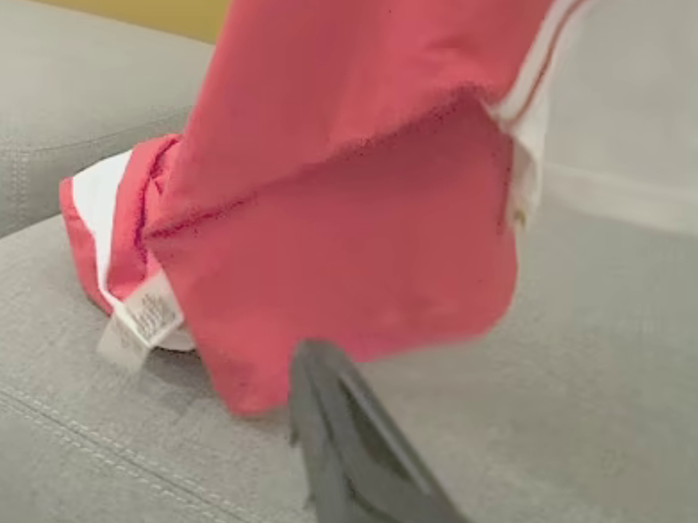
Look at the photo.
[request] What's the range from the camera to pixel (391, 209) (millimeters)? Just the number.
[reply] 371
[request] Please tell me the depth of pixel (286, 88) as seen from the camera. Give it in millimeters. Just the number.
[reply] 345
[request] If I'm looking through this camera, how far away is pixel (679, 431) (millimeters)? Just the number.
[reply] 471
[request] Calculate the distance from pixel (391, 209) to pixel (679, 431). Give it in millimeters. Just the number.
[reply] 202
